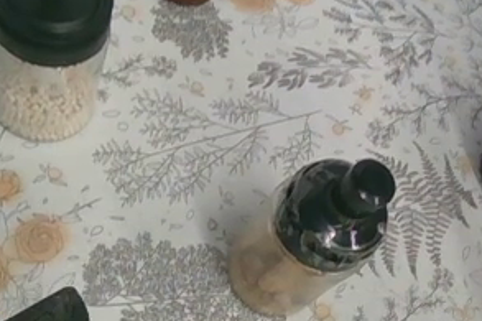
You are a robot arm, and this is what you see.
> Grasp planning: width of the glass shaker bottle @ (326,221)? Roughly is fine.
6 cm.
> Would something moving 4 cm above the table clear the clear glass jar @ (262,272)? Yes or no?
No.
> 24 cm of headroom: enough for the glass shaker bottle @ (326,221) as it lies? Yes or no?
Yes.
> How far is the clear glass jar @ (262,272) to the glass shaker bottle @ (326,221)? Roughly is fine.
7 cm.
